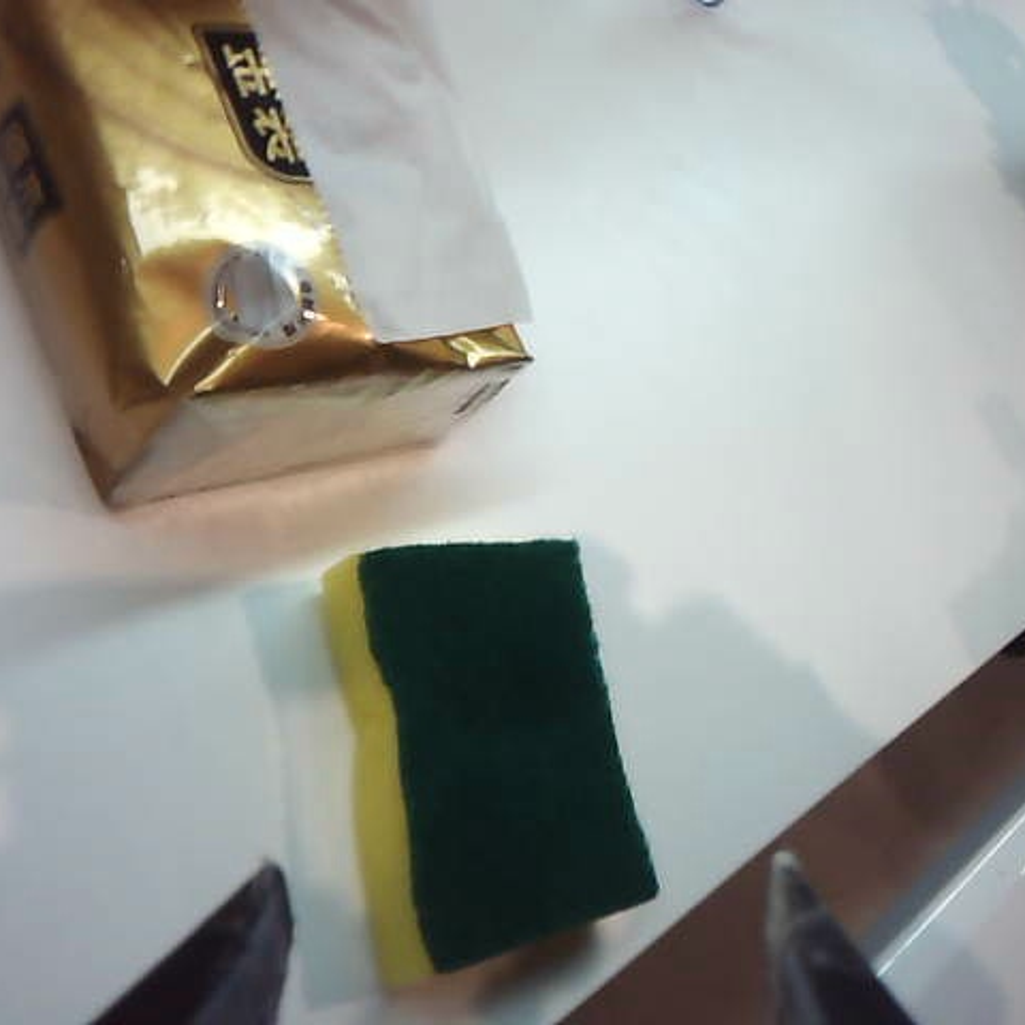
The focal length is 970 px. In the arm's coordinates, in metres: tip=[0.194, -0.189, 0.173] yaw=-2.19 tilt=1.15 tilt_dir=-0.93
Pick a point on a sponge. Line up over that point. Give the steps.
Sponge: at (502, 842)
Going straight down, the gripper lands at: (148, 1002)
Offset right in the picture ≈ 0.067 m
Offset up in the picture ≈ 0.038 m
Picture right, in the arm's axes = (cos(yaw), sin(yaw)) = (cos(-2.19), sin(-2.19)) = (-0.580, -0.814)
Picture up, in the arm's axes = (-sin(yaw), cos(yaw)) = (0.814, -0.580)
Move = offset right × picture right + offset up × picture up = 0.067 × (-0.580, -0.814) + 0.038 × (0.814, -0.580) = (-0.008, -0.077) m
Goal = tip + move = (0.194, -0.189) + (-0.008, -0.077) = (0.186, -0.266) m
Length of the move = √((-0.008)² + (-0.077)²) = 0.077 m
Lined up before the move (within 0.02 m)? 0.077 ≥ 0.02, so no
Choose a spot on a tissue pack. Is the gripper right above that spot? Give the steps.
Tissue pack: at (216, 353)
Going straight down, the gripper lands at: (148, 1002)
Offset right in the picture ≈ -0.032 m (measured in the arm's xy plane; from this camera angle, the point appears right of the landing spot)
Offset up in the picture ≈ 0.115 m
Picture right, in the arm's axes = (cos(yaw), sin(yaw)) = (cos(-2.19), sin(-2.19)) = (-0.580, -0.814)
Picture up, in the arm's axes = (-sin(yaw), cos(yaw)) = (0.814, -0.580)
Move = offset right × picture right + offset up × picture up = -0.032 × (-0.580, -0.814) + 0.115 × (0.814, -0.580) = (0.112, -0.041) m
Goal = tip + move = (0.194, -0.189) + (0.112, -0.041) = (0.306, -0.230) m
Length of the move = √(0.112² + (-0.041)²) = 0.119 m
Lined up (within 0.02 m)? 0.119 ≥ 0.02, so no
